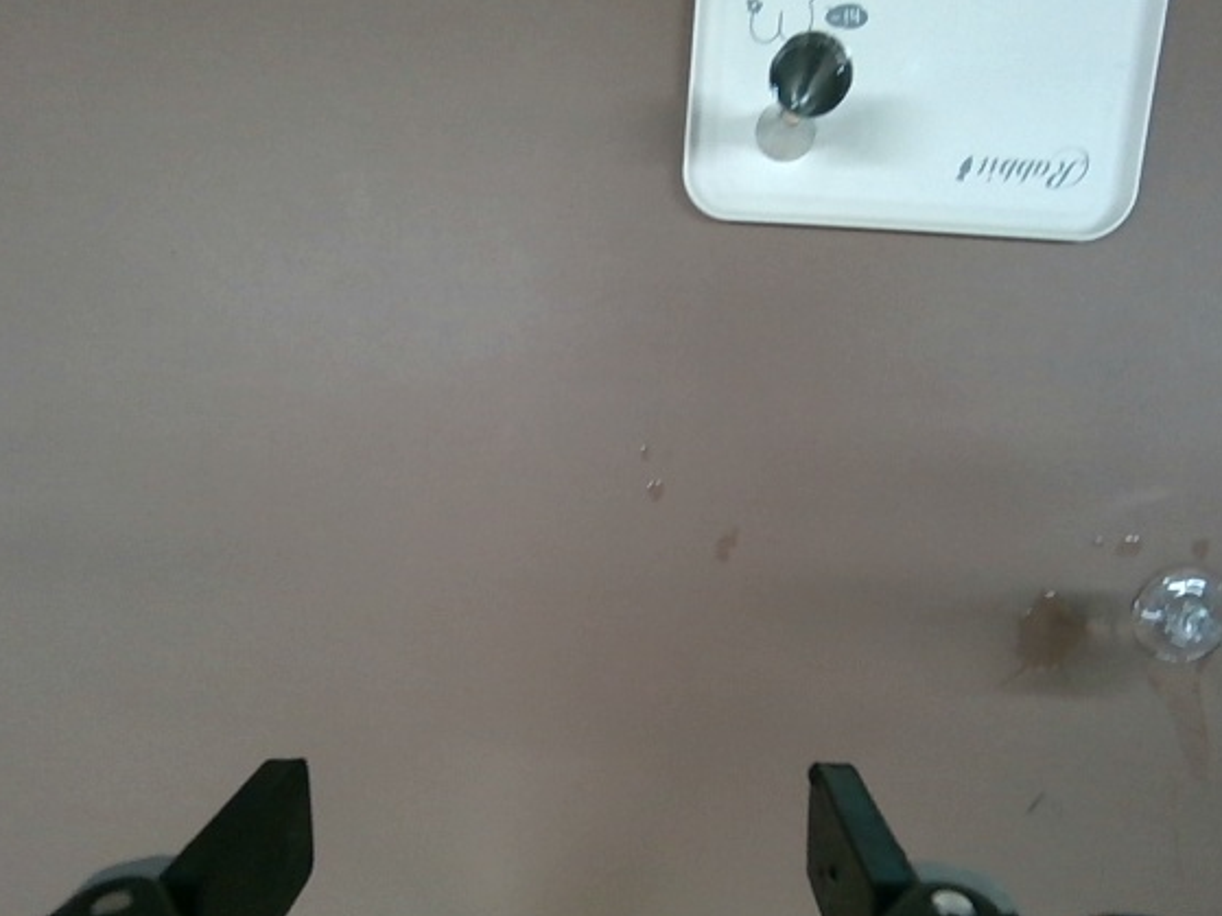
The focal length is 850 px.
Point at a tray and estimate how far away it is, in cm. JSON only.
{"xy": [954, 49], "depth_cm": 57.1}
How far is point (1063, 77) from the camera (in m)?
0.568
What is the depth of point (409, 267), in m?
0.626
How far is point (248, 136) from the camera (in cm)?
62.0
